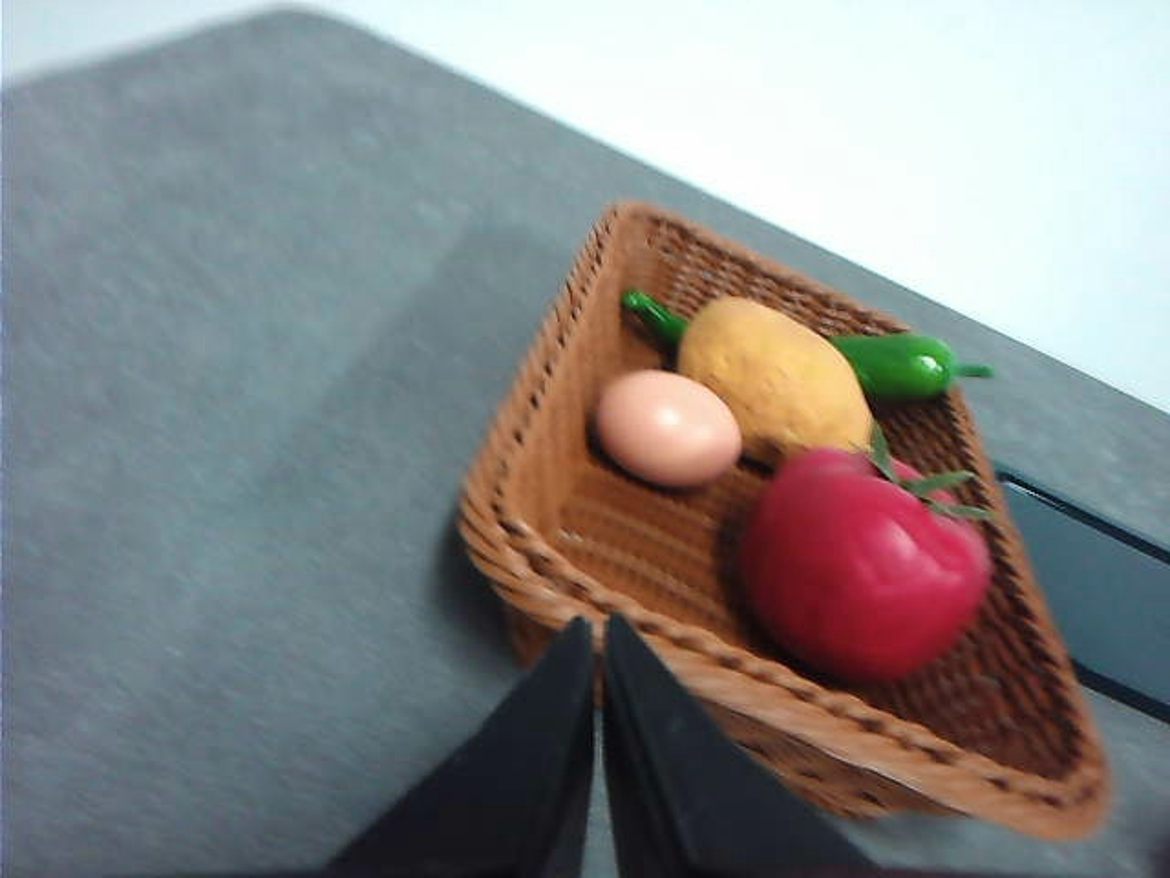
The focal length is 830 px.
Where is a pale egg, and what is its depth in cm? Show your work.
Location: (668, 425)
Edge pixels: (594, 406), (740, 455)
Apparent span = sqrt((740 - 594)^2 + (455 - 406)^2) = 154 px
Actual span ≈ 6.1 cm
Distance from the camera = focal length * actual span / apparent span = 830 * 6.1 / 154 = 32.9 cm
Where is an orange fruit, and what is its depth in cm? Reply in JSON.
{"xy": [776, 374], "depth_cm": 34.2}
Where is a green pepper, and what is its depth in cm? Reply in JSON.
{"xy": [893, 363], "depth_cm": 39.5}
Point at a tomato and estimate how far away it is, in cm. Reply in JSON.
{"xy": [861, 569], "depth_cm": 24.6}
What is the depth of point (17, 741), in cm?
18.3
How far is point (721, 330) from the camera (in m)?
0.355
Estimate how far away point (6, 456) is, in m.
0.236
